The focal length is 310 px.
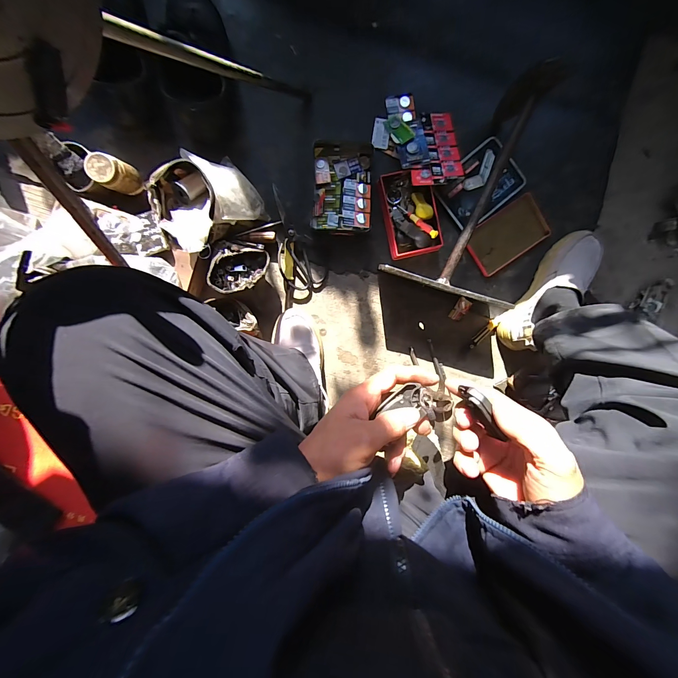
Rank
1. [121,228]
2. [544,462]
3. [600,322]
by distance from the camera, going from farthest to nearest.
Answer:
[121,228] → [600,322] → [544,462]

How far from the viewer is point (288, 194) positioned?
23.00 inches

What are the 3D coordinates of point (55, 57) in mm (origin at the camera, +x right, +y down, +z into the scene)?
(-204, -202, 223)

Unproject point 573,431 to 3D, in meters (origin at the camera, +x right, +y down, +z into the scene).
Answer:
(0.254, 0.100, 0.335)

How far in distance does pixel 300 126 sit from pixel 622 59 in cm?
59.9

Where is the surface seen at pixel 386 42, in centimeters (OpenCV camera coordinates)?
(9.0, -55.5, 57.9)

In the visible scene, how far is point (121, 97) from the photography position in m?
0.494

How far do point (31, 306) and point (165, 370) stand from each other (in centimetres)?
10.2

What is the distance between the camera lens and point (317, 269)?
613 mm

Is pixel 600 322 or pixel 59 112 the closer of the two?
pixel 59 112

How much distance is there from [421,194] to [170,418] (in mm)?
558

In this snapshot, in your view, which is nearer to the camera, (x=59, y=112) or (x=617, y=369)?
(x=59, y=112)

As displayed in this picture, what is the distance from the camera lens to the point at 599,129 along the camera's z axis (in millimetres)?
597

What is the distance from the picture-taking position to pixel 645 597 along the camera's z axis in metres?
0.207

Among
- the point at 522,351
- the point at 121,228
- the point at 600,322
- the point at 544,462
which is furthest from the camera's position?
the point at 522,351

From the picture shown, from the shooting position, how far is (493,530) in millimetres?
243

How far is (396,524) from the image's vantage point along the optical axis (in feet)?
0.880

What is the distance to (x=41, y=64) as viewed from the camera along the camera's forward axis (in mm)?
217

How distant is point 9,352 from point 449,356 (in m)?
0.630

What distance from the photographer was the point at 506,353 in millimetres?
647

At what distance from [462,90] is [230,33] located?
0.425 metres

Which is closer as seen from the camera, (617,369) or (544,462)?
(544,462)

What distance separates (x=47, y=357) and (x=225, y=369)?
12.4 centimetres
